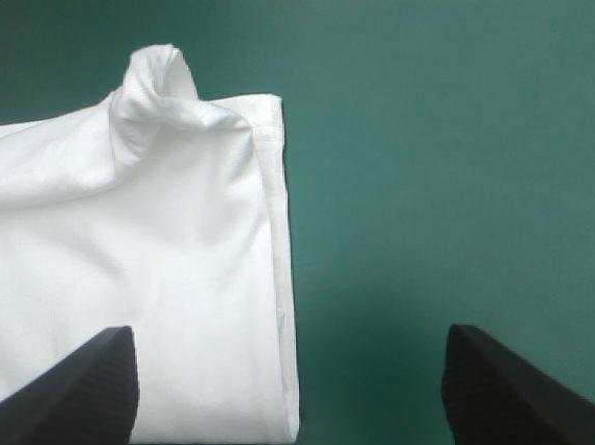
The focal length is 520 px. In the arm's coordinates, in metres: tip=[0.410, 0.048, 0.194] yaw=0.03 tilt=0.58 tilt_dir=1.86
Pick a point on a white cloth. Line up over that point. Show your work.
White cloth: pixel (132, 209)
Going straight down, the gripper lands at: (322, 347)
Offset right in the image ≈ -0.085 m
Offset up in the image ≈ 0.060 m
Image right, in the arm's axes = (cos(yaw), sin(yaw)) = (cos(0.03), sin(0.03)) = (1.000, 0.030)
Image up, in the arm's axes = (-sin(yaw), cos(yaw)) = (-0.030, 1.000)
Move = offset right × image right + offset up × image up = -0.085 × (1.000, 0.030) + 0.060 × (-0.030, 1.000) = (-0.087, 0.057) m
New position = tip + move = (0.410, 0.048) + (-0.087, 0.057) = (0.323, 0.105) m
Distance to move = √((-0.087)² + 0.057²) = 0.104 m
Lined up before moving (within 0.02 m)? 0.104 ≥ 0.02, so no
